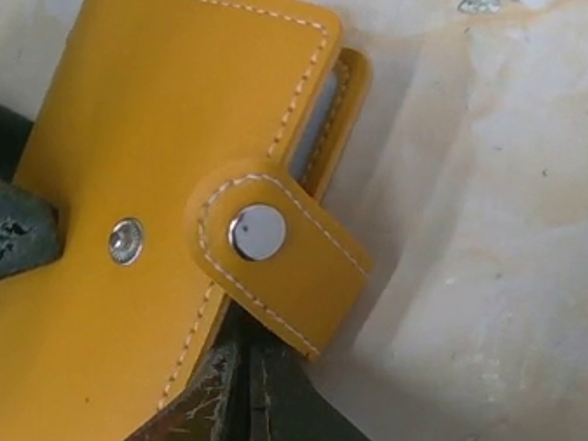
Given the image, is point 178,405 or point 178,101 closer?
point 178,405

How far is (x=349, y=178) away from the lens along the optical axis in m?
0.154

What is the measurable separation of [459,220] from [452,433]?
39 millimetres

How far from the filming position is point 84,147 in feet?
0.506

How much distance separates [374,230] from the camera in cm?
14.9

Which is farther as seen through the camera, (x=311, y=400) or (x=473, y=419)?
(x=473, y=419)

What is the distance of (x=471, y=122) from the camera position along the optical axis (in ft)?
0.477

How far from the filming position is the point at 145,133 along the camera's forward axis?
0.145 m

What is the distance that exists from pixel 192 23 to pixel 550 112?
0.069 m

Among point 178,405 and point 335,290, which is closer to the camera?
point 178,405

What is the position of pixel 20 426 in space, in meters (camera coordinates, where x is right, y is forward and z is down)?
(-0.055, 0.149, 0.041)

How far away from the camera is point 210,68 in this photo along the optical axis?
139mm

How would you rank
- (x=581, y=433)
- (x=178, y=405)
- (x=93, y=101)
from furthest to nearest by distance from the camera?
(x=93, y=101), (x=581, y=433), (x=178, y=405)

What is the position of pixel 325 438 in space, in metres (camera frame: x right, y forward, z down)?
(0.004, 0.090, 0.026)

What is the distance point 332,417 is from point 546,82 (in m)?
0.079

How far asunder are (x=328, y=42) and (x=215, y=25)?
2.5 cm

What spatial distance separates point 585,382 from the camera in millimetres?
128

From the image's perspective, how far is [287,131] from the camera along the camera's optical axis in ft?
0.419

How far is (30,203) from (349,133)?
0.063 m

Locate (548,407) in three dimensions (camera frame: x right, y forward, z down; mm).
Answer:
(44, 130, 32)

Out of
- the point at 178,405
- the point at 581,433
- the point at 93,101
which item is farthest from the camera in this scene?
the point at 93,101

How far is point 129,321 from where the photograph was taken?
0.136 meters
